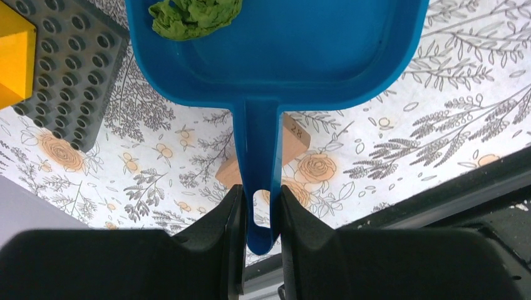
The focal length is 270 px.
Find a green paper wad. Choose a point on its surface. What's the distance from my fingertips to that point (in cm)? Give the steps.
Where the fingertips would meet: at (262, 186), depth ≈ 14.9 cm
Green paper wad: at (194, 15), depth ≈ 11.1 cm
Ahead = object depth - fingertip depth = 11.1 - 14.9 = -3.8 cm
Right of the fingertips ≈ -2.8 cm
Down from the fingertips ≈ -7.6 cm
Distance = √(ahead² + right² + down²) = √((-3.8)² + (-2.8)² + (-7.6)²) = 8.9 cm
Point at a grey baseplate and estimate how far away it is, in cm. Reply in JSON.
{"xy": [69, 87], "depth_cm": 19.2}
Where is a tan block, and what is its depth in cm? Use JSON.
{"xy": [294, 140], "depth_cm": 16.8}
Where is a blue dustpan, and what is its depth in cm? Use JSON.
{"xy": [275, 56], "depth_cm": 12.6}
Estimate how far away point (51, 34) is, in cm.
16.4
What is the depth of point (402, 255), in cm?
3.1
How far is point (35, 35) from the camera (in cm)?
16.9
